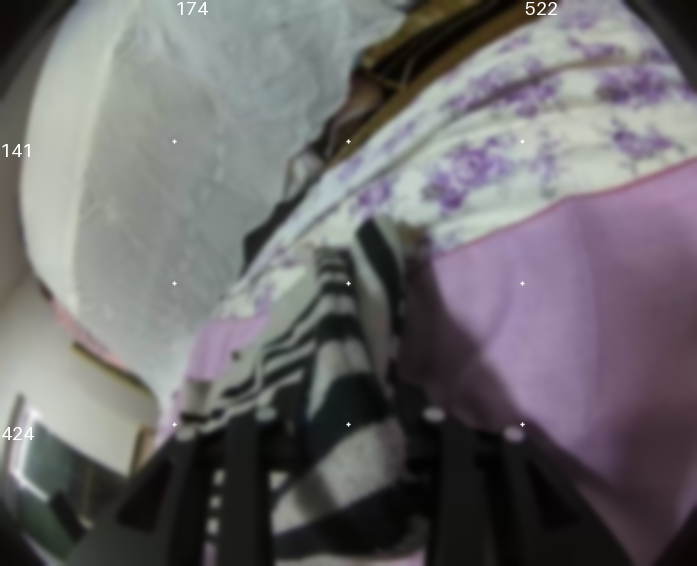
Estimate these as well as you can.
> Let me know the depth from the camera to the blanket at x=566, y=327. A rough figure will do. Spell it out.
seven centimetres
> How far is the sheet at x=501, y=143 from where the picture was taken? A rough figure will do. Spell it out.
thirteen centimetres
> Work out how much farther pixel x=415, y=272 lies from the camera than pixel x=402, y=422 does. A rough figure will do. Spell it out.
eight centimetres
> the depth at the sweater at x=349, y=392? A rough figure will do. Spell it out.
eight centimetres
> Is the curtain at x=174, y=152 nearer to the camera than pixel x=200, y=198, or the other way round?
the curtain at x=174, y=152
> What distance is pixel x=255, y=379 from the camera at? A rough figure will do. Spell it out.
twenty-four centimetres
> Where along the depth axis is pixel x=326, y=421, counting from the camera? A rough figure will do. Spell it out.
eight centimetres
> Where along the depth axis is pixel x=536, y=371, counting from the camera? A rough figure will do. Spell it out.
seven centimetres
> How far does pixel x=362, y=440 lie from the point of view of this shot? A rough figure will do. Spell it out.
seven centimetres
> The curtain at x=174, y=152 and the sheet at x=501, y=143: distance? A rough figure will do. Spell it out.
fifty-nine centimetres
